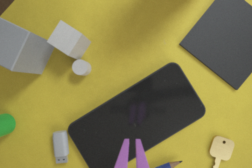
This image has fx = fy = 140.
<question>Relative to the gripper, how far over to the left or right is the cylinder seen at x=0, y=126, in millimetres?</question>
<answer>Around 151 millimetres left.</answer>
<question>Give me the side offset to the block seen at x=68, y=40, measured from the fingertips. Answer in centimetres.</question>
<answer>It comes to 6.8 centimetres left.</answer>
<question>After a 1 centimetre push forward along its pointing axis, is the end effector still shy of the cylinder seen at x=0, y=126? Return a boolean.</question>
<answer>True</answer>
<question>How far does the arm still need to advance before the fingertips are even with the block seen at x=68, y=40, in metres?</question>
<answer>0.011 metres from the fingertips.</answer>
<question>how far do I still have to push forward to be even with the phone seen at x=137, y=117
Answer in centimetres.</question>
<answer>2.7 centimetres forward.</answer>
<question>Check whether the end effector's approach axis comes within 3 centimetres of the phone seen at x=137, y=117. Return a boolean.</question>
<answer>True</answer>
